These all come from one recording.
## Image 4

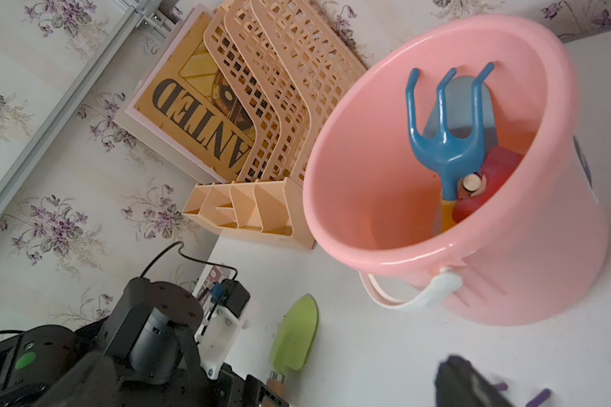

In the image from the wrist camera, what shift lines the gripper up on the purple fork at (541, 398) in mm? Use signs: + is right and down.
[207, 196]

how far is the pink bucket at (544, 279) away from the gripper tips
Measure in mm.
279

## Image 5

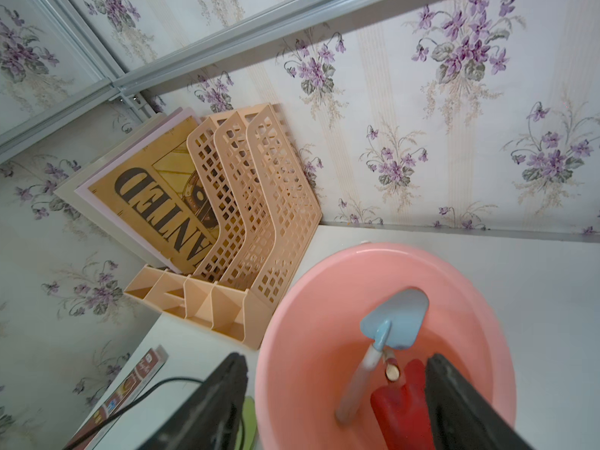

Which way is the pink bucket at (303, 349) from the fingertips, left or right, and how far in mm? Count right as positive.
-32

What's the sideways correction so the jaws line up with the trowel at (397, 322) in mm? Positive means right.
79

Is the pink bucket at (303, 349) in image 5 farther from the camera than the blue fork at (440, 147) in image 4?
nope

